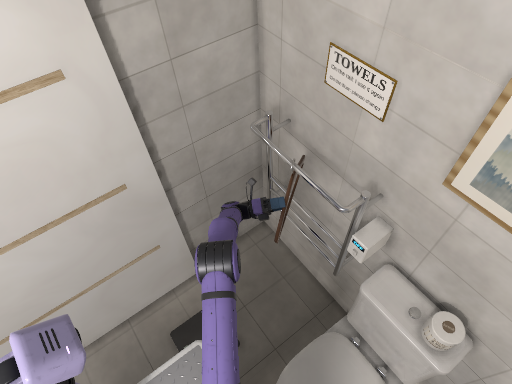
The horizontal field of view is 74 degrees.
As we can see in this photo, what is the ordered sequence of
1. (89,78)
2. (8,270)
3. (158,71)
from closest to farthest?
1. (89,78)
2. (158,71)
3. (8,270)

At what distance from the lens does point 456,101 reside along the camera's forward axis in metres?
0.789

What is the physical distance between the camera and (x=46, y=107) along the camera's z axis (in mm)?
955

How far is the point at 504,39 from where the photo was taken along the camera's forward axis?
0.648m

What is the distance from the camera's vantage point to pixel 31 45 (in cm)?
83.8

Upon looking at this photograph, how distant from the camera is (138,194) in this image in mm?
1396

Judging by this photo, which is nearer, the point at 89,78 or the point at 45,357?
the point at 45,357

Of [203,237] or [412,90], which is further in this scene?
[203,237]

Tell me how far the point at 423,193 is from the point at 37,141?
1161 millimetres

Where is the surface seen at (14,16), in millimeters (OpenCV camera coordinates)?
(-558, -406, 782)

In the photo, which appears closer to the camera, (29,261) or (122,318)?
(29,261)

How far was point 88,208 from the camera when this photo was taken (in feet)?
4.202

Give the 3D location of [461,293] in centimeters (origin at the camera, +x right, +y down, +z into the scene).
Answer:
(67.0, 33.1, 110.3)

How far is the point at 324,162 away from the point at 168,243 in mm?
912

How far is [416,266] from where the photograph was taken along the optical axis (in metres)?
1.226

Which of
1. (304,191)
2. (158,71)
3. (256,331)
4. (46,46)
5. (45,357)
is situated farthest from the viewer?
(256,331)

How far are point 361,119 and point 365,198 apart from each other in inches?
9.91

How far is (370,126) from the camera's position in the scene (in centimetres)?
106.0

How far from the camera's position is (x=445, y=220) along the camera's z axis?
100.1 centimetres

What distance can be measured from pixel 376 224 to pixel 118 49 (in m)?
1.038

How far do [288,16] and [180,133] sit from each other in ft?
1.987

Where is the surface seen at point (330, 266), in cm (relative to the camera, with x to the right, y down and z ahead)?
(40.8, 40.8, 185.3)

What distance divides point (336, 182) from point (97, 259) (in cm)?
109.3
